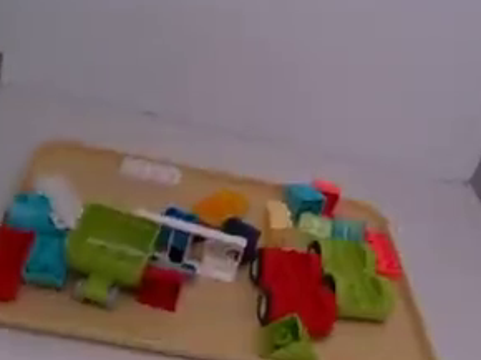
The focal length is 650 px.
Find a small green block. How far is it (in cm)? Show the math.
Location: (284, 337)
Opposite edges: (260, 337), (310, 340)
Size in pixels = √((310 − 260)² + (340 − 337)²) = 50 px
Physical size ≈ 3.9 cm
Distance = focal length × physical size / size in pixels = 650 × 3.9 / 50 = 50.7 cm
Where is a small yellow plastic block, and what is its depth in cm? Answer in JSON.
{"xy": [224, 204], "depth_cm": 63.7}
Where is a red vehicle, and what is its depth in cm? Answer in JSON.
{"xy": [291, 279], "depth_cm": 55.4}
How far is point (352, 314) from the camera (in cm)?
55.7
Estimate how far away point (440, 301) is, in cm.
63.0
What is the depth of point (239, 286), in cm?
57.3
